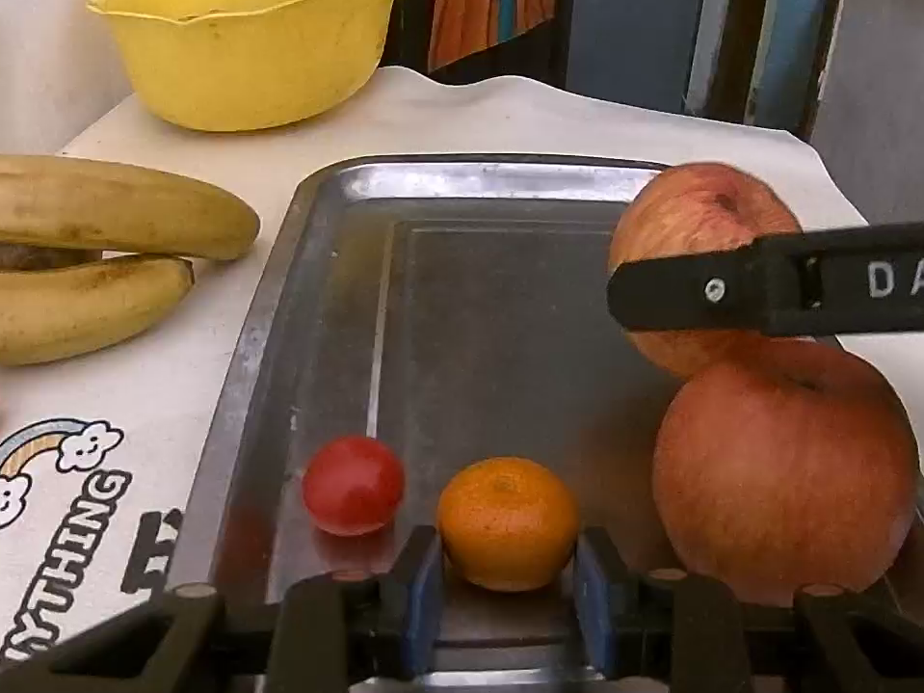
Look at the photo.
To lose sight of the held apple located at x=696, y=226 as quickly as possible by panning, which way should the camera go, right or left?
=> left
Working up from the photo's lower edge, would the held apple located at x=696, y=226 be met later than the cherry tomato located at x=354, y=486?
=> yes
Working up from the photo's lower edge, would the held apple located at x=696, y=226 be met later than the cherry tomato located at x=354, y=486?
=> yes
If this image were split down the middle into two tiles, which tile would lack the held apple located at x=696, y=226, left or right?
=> left
